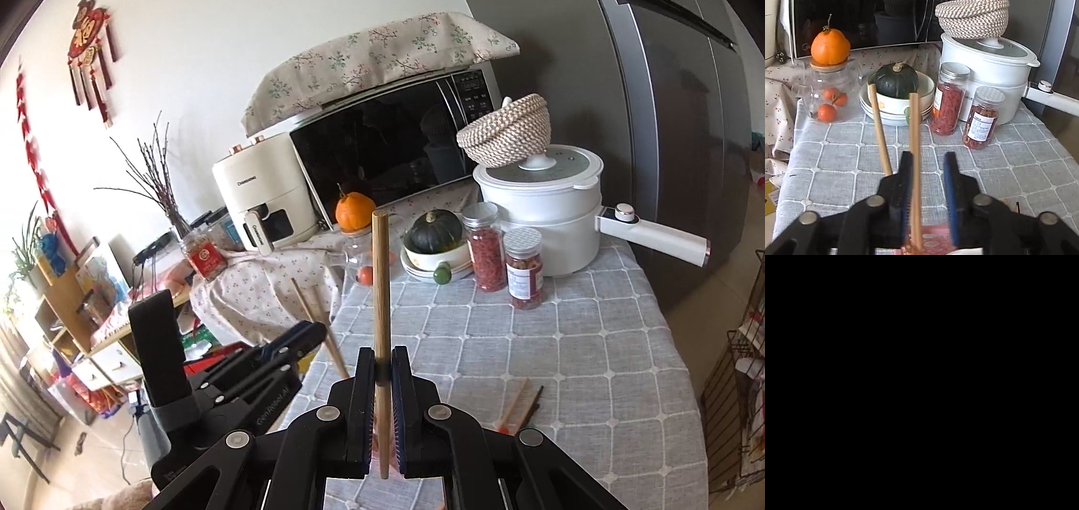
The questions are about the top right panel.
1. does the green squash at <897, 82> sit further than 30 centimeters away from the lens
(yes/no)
yes
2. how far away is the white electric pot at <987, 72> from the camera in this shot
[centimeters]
About 40.8 centimeters from the camera.
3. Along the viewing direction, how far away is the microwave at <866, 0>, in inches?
Depth: 17.5 inches.
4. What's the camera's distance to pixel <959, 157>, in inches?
The camera is 16.4 inches from pixel <959, 157>.
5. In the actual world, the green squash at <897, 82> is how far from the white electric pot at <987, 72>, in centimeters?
About 18.5 centimeters.
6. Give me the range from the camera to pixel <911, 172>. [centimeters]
Close to 10.2 centimeters.
